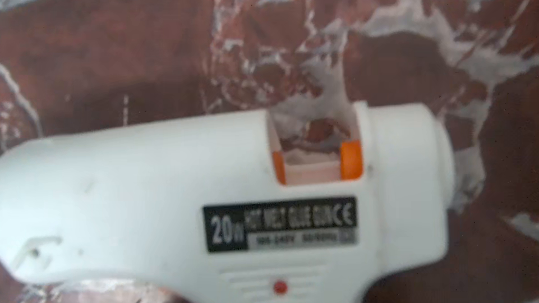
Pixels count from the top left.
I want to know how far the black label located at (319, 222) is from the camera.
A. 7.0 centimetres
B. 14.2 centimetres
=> A. 7.0 centimetres
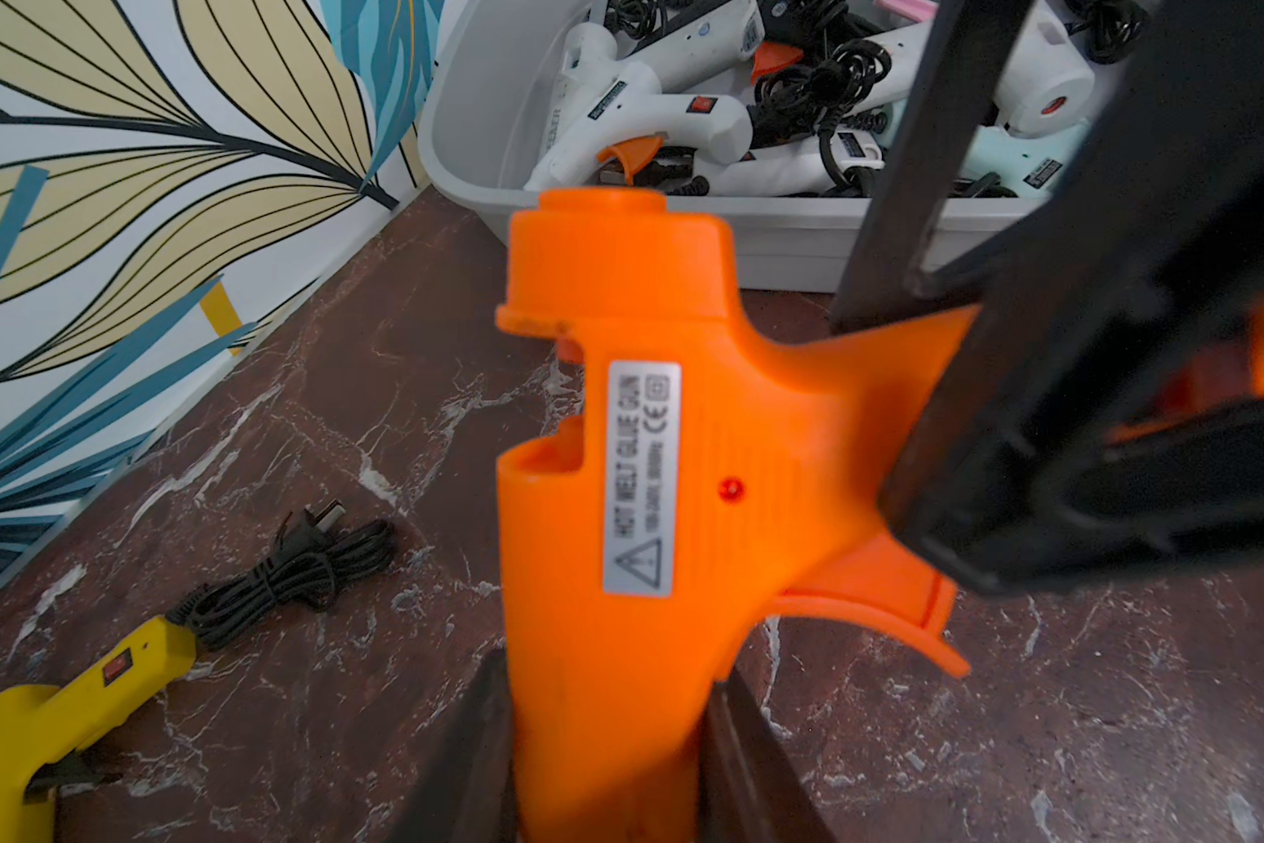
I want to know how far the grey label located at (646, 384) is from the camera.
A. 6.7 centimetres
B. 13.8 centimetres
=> A. 6.7 centimetres
